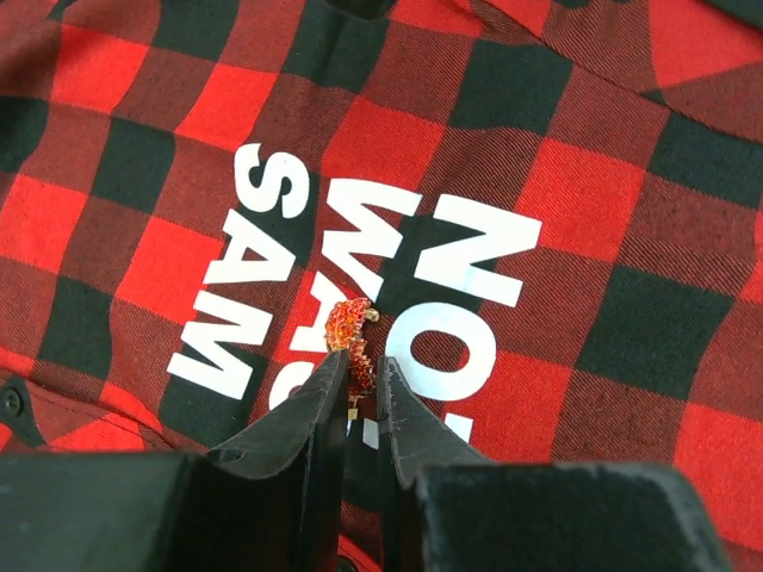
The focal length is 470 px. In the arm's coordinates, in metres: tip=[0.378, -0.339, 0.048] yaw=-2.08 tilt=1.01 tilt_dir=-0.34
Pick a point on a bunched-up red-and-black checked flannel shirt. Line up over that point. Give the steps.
Bunched-up red-and-black checked flannel shirt: pixel (526, 173)
Going straight down, the gripper lands at: (373, 365)
Error right in the image ≈ 0.053 m
Error up in the image ≈ 0.070 m
Image right, in the arm's axes = (cos(yaw), sin(yaw)) = (cos(-2.08), sin(-2.08)) = (-0.487, -0.873)
Image up, in the arm's axes = (-sin(yaw), cos(yaw)) = (0.873, -0.487)
Move = error right × image right + error up × image up = 0.053 × (-0.487, -0.873) + 0.070 × (0.873, -0.487) = (0.035, -0.080) m
Goal = tip + move = (0.378, -0.339) + (0.035, -0.080) = (0.413, -0.419) m
Distance to move = √(0.035² + (-0.080)²) = 0.087 m
Lined up to begin with (within 0.02 m)? 0.087 ≥ 0.02, so no
